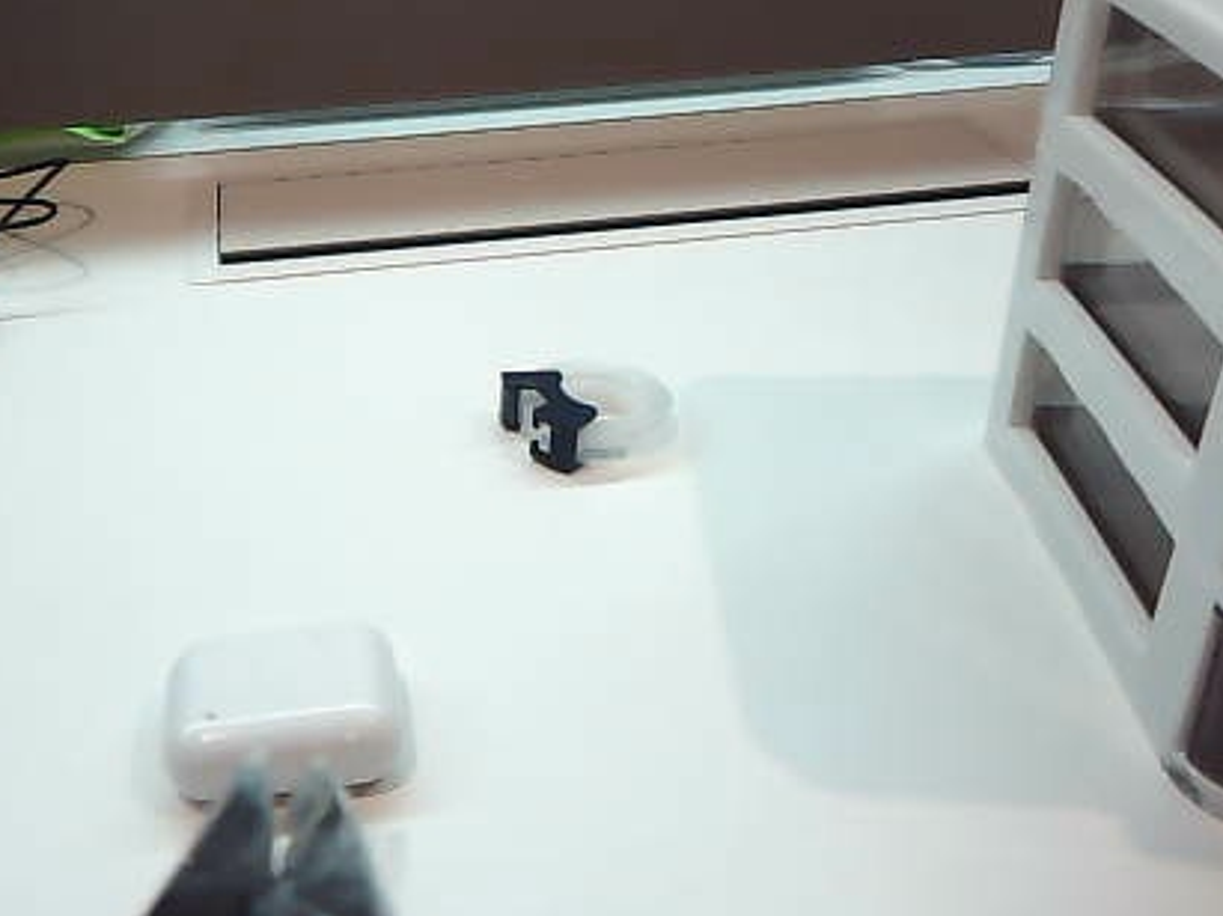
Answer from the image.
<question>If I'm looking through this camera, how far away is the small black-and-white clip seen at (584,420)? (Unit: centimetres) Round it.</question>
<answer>43 centimetres</answer>
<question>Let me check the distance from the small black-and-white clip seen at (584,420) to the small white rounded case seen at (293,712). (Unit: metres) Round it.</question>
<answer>0.15 metres</answer>
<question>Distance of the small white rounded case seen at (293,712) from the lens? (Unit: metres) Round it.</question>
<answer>0.31 metres</answer>
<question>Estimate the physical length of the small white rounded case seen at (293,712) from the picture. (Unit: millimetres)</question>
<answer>56 millimetres</answer>
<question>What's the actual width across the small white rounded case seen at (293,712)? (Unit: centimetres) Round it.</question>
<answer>4 centimetres</answer>
